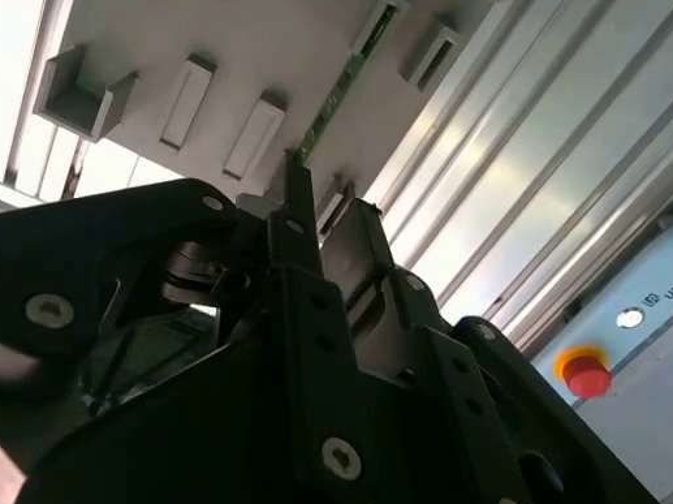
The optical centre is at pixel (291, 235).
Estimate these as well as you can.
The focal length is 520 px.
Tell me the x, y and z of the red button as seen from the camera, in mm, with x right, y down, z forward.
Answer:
(201, 95, 350)
